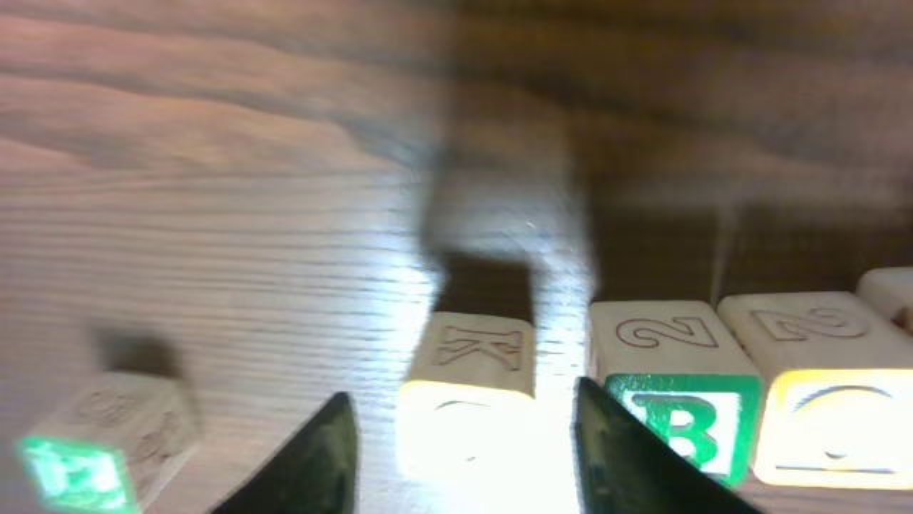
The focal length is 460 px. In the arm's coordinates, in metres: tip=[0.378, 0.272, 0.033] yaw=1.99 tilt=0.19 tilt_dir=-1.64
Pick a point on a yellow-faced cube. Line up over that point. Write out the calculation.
Yellow-faced cube: at (464, 400)
Where the gripper would land: (456, 404)
Offset right in the image ≈ 0.002 m
Offset up in the image ≈ 0.001 m
Image right, in the arm's axes = (cos(yaw), sin(yaw)) = (cos(1.99), sin(1.99)) = (-0.407, 0.913)
Image up, in the arm's axes = (-sin(yaw), cos(yaw)) = (-0.913, -0.407)
Move = offset right * image right + offset up * image up = 0.002 * (-0.407, 0.913) + 0.001 * (-0.913, -0.407) = (-0.002, 0.001) m
Target = tip + move = (0.378, 0.272) + (-0.002, 0.001) = (0.376, 0.273) m
Distance to move = sqrt((-0.002)^2 + 0.001^2) = 0.002 m
Lined up before moving (within 0.02 m)? 0.002 < 0.02, so yes
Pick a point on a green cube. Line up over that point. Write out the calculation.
Green cube: at (699, 409)
Where the gripper would land: (456, 404)
Offset right in the image ≈ 0.049 m
Offset up in the image ≈ 0.005 m
Image right, in the arm's axes = (cos(yaw), sin(yaw)) = (cos(1.99), sin(1.99)) = (-0.407, 0.913)
Image up, in the arm's axes = (-sin(yaw), cos(yaw)) = (-0.913, -0.407)
Move = offset right * image right + offset up * image up = 0.049 * (-0.407, 0.913) + 0.005 * (-0.913, -0.407) = (-0.025, 0.043) m
Target = tip + move = (0.378, 0.272) + (-0.025, 0.043) = (0.353, 0.315) m
Distance to move = sqrt((-0.025)^2 + 0.043^2) = 0.050 m
Lined up before moving (within 0.02 m)? 0.050 >= 0.02, so no
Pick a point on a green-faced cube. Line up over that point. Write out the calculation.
Green-faced cube: at (674, 366)
Where the gripper would land: (456, 404)
Offset right in the image ≈ 0.044 m
Offset up in the image ≈ 0.012 m
Image right, in the arm's axes = (cos(yaw), sin(yaw)) = (cos(1.99), sin(1.99)) = (-0.407, 0.913)
Image up, in the arm's axes = (-sin(yaw), cos(yaw)) = (-0.913, -0.407)
Move = offset right * image right + offset up * image up = 0.044 * (-0.407, 0.913) + 0.012 * (-0.913, -0.407) = (-0.029, 0.035) m
Target = tip + move = (0.378, 0.272) + (-0.029, 0.035) = (0.349, 0.307) m
Distance to move = sqrt((-0.029)^2 + 0.035^2) = 0.045 m
Lined up before moving (within 0.02 m)? 0.045 >= 0.02, so no
